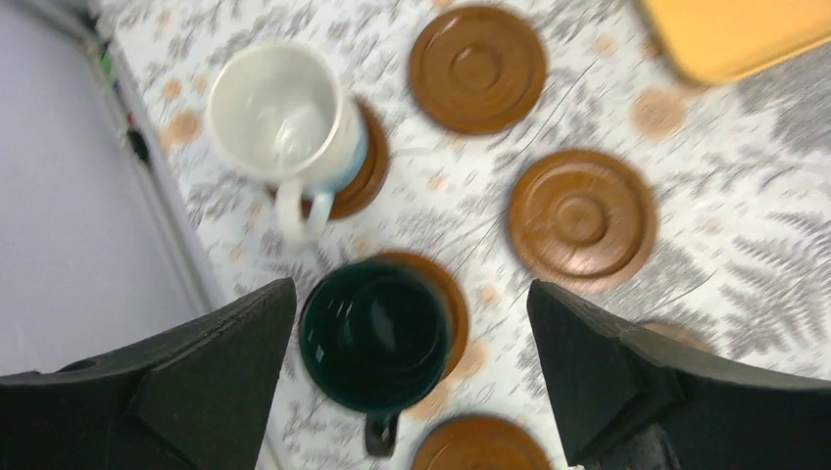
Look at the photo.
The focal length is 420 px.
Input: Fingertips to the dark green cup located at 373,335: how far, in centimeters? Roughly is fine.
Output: Around 18 cm
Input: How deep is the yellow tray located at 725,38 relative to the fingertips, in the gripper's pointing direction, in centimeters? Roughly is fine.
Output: Around 24 cm
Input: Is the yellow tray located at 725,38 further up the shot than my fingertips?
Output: Yes
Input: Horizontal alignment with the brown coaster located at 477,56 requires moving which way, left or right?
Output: Right
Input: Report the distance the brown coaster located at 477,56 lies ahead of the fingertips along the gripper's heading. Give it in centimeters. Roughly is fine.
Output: Around 25 cm
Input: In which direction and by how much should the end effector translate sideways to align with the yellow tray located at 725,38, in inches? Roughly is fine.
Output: Right: 9 in
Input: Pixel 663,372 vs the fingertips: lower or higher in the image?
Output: Lower
